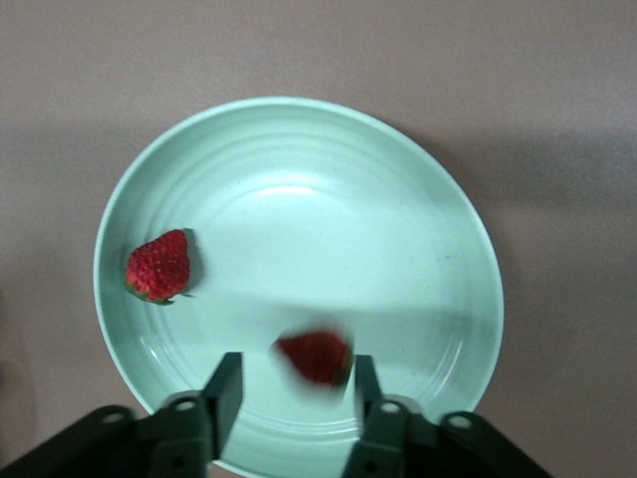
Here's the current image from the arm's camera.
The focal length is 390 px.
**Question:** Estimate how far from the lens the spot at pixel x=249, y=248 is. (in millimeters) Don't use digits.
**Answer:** Two hundred two millimetres.

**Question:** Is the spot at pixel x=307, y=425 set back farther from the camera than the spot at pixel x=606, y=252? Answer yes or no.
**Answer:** Yes.

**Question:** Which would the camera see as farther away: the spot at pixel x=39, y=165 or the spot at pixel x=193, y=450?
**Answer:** The spot at pixel x=39, y=165.

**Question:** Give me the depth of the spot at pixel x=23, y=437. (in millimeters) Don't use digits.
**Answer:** Two hundred seventy-two millimetres.

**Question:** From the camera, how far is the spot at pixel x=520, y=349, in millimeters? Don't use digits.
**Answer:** One hundred ninety-four millimetres.

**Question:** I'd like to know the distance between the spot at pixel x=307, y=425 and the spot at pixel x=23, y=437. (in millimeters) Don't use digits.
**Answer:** Two hundred thirteen millimetres.

